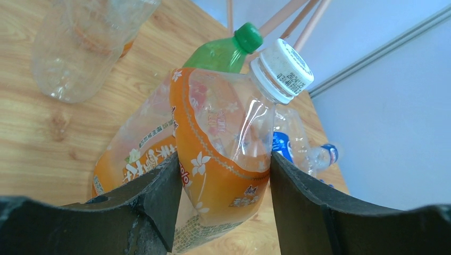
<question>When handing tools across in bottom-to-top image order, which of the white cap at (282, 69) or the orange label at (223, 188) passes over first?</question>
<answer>The orange label</answer>
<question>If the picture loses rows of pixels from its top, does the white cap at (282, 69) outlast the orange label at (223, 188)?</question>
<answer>No</answer>
